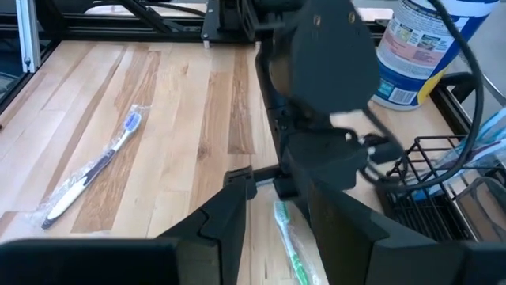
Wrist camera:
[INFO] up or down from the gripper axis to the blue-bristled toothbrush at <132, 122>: down
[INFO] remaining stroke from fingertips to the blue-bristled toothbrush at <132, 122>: 27.1 centimetres
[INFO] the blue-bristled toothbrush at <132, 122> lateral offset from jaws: 19.1 centimetres to the left
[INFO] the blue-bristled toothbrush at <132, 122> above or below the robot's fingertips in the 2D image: above
